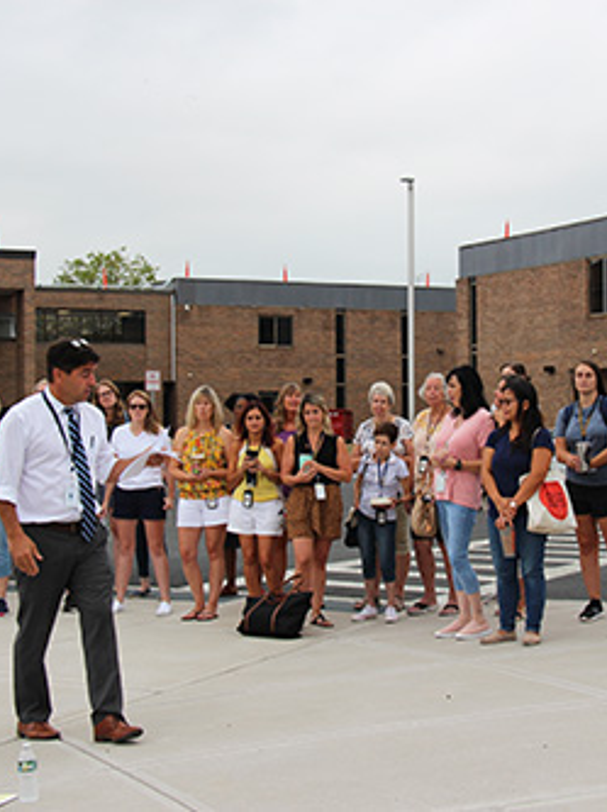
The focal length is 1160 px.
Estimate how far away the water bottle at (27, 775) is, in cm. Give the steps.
Endpoints: (27, 741), (28, 802)
Physical span ≈ 25.6 cm
Span in the image = √((28 - 27)² + (802 - 741)²) = 61 px
Depth = focal length · physical span / span in the image = 1160 · 25.6 / 61 = 486.8 cm
